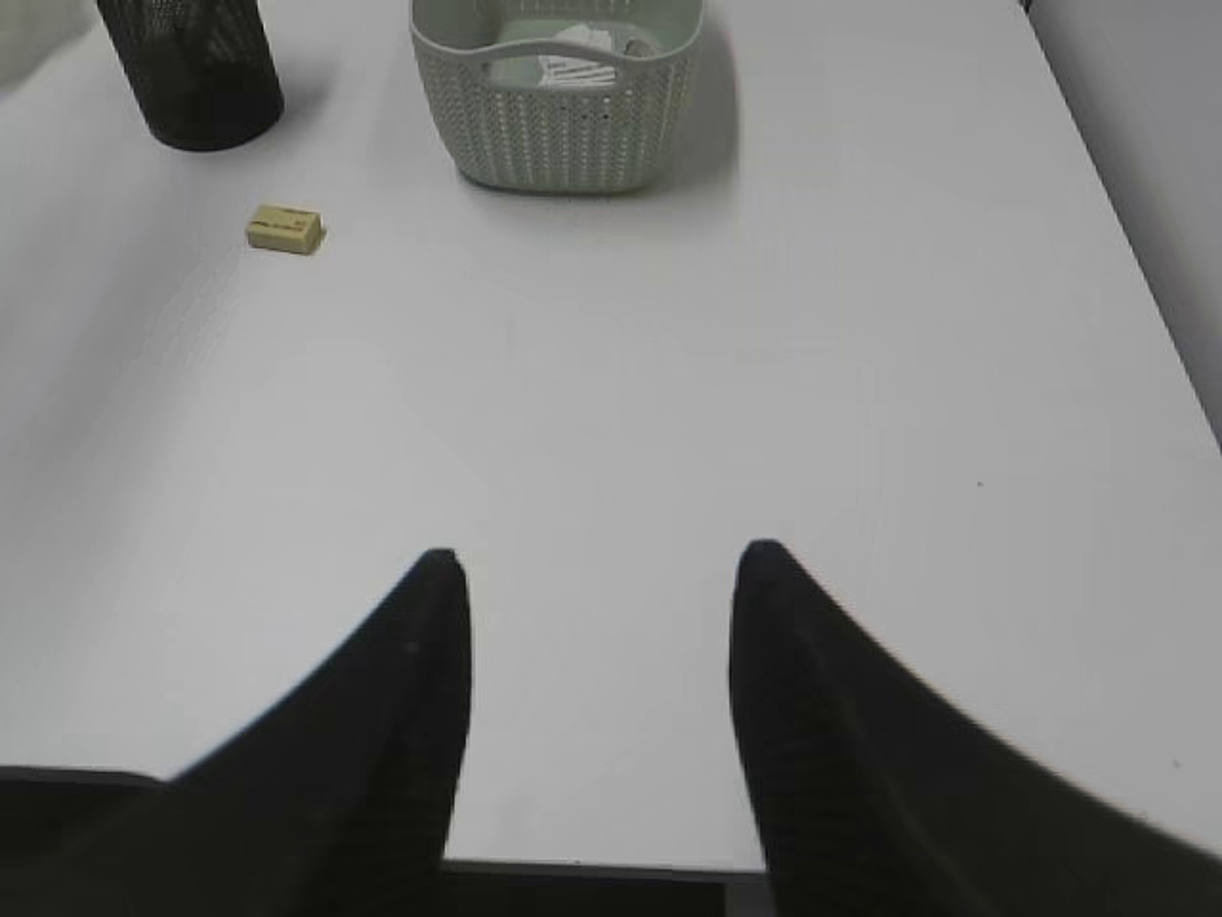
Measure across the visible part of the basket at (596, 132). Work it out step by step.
Real span ≈ 13.3 cm
Edge pixels: (428, 97), (688, 97)
Span in pixels = 688 - 428 = 260 px
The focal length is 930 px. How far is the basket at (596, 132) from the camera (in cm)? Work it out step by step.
Distance = focal length · real span / span in pixels = 930 · 13.3 / 260 = 47.6 cm
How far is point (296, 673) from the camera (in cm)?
35.4
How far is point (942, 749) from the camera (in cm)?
7.5
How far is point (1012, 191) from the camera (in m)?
0.534
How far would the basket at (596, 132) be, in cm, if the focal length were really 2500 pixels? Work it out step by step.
Distance = focal length · real span / span in pixels = 2500 · 13.3 / 260 = 127.9 cm
